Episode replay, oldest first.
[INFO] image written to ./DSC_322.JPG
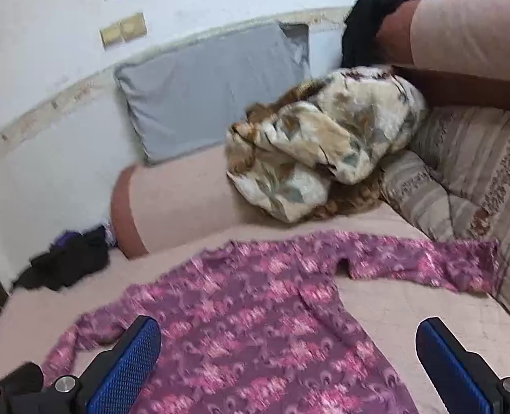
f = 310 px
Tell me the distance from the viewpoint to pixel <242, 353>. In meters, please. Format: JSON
{"estimate_m": 0.474}
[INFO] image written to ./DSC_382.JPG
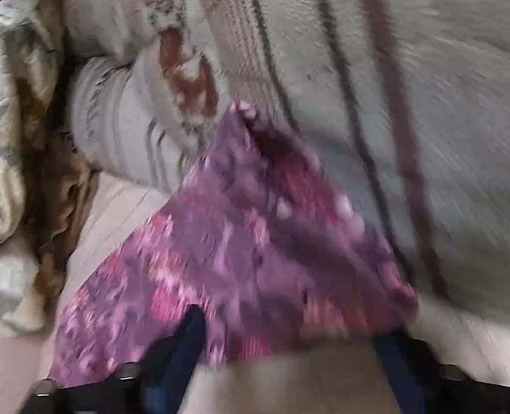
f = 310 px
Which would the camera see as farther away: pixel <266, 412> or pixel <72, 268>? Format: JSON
{"estimate": "pixel <72, 268>"}
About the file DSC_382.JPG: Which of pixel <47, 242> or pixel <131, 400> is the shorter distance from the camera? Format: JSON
{"estimate": "pixel <131, 400>"}
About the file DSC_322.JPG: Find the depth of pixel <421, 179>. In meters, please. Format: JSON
{"estimate_m": 0.670}
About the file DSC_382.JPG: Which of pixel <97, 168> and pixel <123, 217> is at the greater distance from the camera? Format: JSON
{"estimate": "pixel <97, 168>"}
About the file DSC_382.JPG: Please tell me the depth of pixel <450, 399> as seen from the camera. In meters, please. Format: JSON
{"estimate_m": 0.052}
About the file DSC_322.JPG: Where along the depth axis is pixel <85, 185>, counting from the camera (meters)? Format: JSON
{"estimate_m": 1.193}
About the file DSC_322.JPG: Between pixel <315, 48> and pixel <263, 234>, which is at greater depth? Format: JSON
{"estimate": "pixel <315, 48>"}
